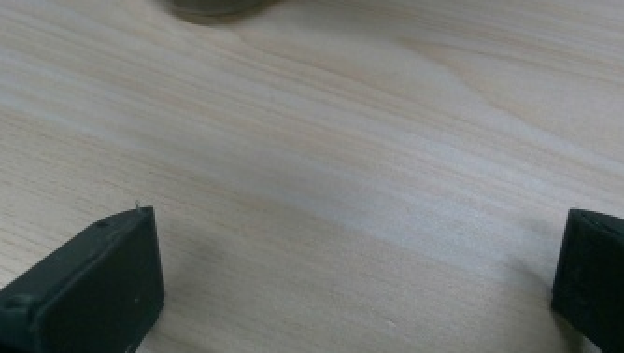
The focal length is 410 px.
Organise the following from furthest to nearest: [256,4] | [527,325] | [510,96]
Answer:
[256,4] → [510,96] → [527,325]

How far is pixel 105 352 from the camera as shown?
6.6 cm

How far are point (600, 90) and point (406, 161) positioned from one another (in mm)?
67

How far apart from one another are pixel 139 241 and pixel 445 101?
0.09 meters

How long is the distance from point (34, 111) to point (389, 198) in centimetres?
10.9

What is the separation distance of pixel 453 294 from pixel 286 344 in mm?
41

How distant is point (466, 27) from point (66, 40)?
0.442ft

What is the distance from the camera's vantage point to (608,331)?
0.228ft

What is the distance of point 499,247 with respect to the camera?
0.10 metres

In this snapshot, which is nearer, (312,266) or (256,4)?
(312,266)

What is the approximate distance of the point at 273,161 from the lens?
0.374ft

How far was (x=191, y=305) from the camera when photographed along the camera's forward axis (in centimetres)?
9.6

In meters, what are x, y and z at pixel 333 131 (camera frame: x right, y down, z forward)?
(0.006, -0.013, 0.118)

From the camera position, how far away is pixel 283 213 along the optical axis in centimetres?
10.6

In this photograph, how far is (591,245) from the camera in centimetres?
7.2

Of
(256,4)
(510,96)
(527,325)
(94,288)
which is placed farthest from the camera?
(256,4)

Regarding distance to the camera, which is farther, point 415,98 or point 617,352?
point 415,98

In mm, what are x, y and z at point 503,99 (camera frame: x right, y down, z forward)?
(58, -23, 123)

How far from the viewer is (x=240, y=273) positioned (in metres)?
0.10

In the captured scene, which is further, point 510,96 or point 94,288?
point 510,96

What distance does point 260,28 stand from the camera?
139 millimetres

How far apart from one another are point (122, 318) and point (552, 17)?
0.511 ft

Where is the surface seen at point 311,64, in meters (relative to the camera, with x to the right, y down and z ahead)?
(0.000, -0.036, 0.131)
